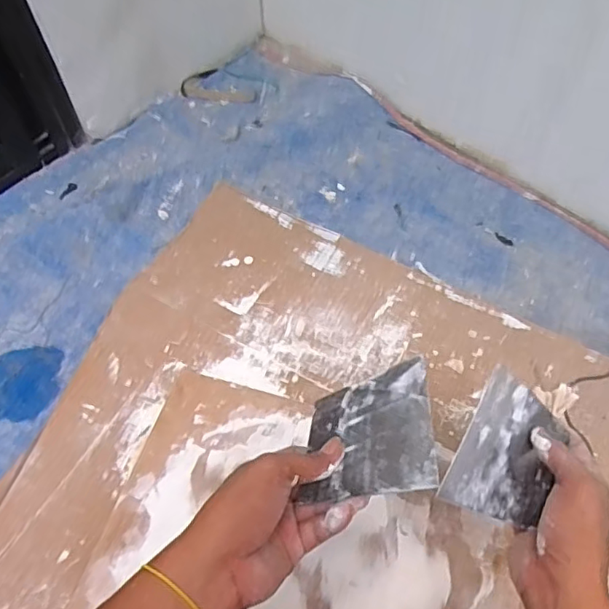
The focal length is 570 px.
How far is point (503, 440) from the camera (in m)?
0.419
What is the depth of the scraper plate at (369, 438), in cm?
42.3
